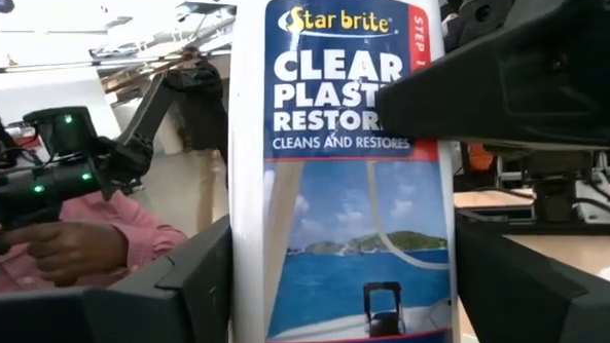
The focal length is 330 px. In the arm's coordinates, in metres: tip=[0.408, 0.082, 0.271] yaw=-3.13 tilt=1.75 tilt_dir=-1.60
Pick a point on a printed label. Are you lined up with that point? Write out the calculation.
Printed label: pixel (339, 140)
Spot straight below the gripper: (349, 230)
Offset right in the picture ~ 0.003 m
Offset up in the picture ~ -0.012 m (measured parallel to the ground, though from here the point appears above the landing spot)
Picture right, in the arm's axes = (cos(yaw), sin(yaw)) = (cos(-3.13), sin(-3.13)) = (-1.000, -0.012)
Picture up, in the arm's axes = (-sin(yaw), cos(yaw)) = (0.012, -1.000)
Move = offset right * picture right + offset up * picture up = 0.003 * (-1.000, -0.012) + (-0.012) * (0.012, -1.000) = (-0.003, 0.012) m
Target = tip + move = (0.408, 0.082) + (-0.003, 0.012) = (0.405, 0.094) m
Distance to move = sqrt((-0.003)**2 + 0.012**2) = 0.012 m
Lined up (within 0.02 m)? 0.012 < 0.02, so yes
